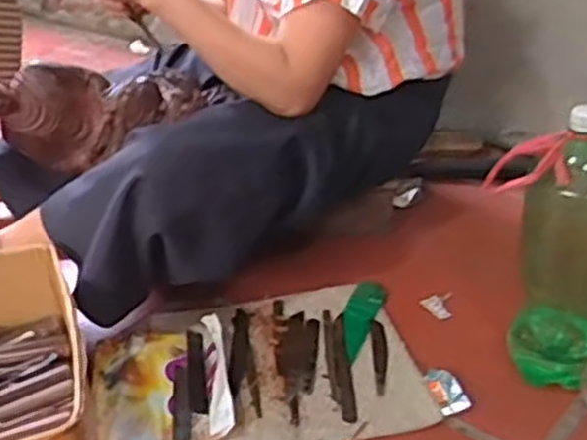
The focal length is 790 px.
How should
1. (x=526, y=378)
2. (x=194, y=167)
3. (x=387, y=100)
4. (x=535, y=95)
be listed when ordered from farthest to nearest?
1. (x=535, y=95)
2. (x=387, y=100)
3. (x=526, y=378)
4. (x=194, y=167)

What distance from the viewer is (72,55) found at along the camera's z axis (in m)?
2.085

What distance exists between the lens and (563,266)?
1079 mm

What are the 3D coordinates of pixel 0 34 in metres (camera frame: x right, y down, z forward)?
(-0.638, -0.404, 1.715)

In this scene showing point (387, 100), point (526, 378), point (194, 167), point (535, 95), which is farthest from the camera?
point (535, 95)

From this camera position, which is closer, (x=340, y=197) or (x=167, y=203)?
(x=167, y=203)

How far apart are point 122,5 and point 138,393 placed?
48.6 centimetres

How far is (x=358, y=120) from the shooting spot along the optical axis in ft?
3.553

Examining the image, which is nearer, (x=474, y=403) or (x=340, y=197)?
(x=474, y=403)

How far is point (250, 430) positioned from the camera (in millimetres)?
888

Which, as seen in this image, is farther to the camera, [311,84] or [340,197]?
[340,197]

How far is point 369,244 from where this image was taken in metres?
1.209

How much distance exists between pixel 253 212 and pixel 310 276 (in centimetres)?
23.7

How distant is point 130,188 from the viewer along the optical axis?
0.878 meters

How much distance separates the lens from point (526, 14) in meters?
1.416

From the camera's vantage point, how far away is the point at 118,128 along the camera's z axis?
1109 millimetres

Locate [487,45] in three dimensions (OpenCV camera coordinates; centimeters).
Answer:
(35.1, -31.5, 145.9)

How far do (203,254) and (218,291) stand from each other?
0.194 m

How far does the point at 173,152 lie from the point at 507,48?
803 mm

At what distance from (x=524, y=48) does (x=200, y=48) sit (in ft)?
2.288

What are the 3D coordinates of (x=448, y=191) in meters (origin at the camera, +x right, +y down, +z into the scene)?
(0.266, -0.049, 1.368)

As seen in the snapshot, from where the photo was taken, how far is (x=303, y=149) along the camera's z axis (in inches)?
38.07

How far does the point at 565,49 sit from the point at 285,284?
671mm
